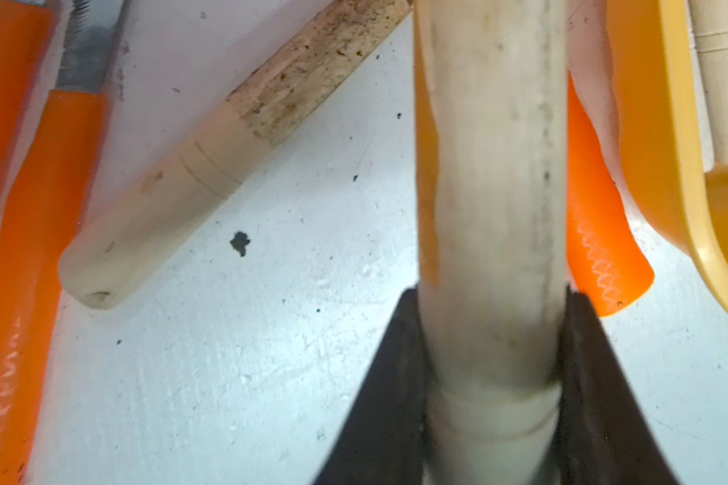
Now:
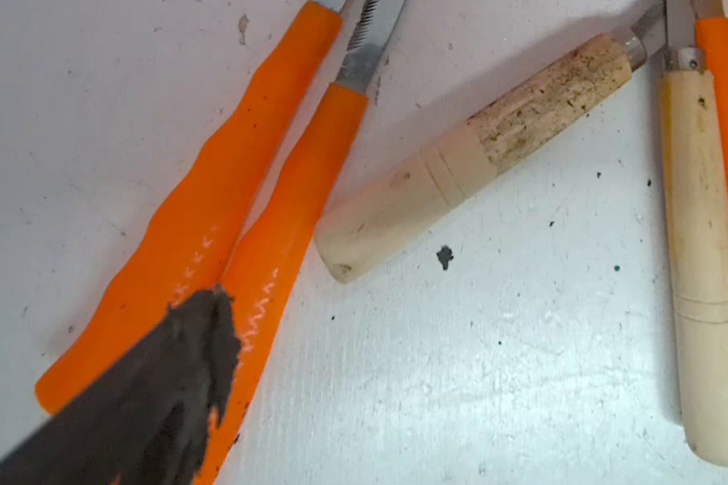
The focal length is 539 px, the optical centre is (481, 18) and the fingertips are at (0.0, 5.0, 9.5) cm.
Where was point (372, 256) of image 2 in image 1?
[133, 273]
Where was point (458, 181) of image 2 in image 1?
[221, 167]
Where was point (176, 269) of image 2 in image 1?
out of view
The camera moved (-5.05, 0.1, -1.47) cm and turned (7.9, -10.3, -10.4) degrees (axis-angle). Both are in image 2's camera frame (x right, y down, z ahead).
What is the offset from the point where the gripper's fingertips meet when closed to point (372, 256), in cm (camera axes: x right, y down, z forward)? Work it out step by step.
Match in image 1: (133, 273)
Lens distortion: small
With the camera's turn undone = (133, 273) rotated by (-7.9, 10.3, 10.4) degrees = (196, 280)
Disparity in x = 196 - 372 = -176 px
Pixels from centre = 196 - 481 = -285 px
Depth = (focal length * move right - pixels from centre * move ahead) / disparity = (539 * (-5.05) - (-285) * (-1.47)) / (-176) = (-2721.95 - 418.95) / (-176) = -3140.9 / (-176) = 17.8 cm
Right of the camera ~ -3.6 cm
Down from the camera ~ 7.4 cm
From the fingertips = (right, down, depth) - fingertips = (-3.6, 7.4, 17.8) - (0.0, 5.0, 9.5) = (-3.6, 2.4, 8.3) cm
Would closing now pinch that exact spot? no
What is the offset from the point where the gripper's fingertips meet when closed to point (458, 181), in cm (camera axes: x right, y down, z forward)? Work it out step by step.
Match in image 1: (221, 167)
Lens distortion: small
With the camera's turn undone = (221, 167) rotated by (-7.9, 10.3, 10.4) degrees = (296, 196)
Disparity in x = 296 - 458 = -162 px
Pixels from centre = 296 - 481 = -185 px
Depth = (focal length * move right - pixels from centre * move ahead) / disparity = (539 * (-5.05) - (-185) * (-1.47)) / (-162) = (-2721.95 - 271.95) / (-162) = -2993.9 / (-162) = 18.5 cm
Right of the camera ~ -0.8 cm
Down from the camera ~ 5.3 cm
From the fingertips = (right, down, depth) - fingertips = (-0.8, 5.3, 18.5) - (0.0, 5.0, 9.5) = (-0.8, 0.3, 9.0) cm
Would closing now pinch that exact spot? no
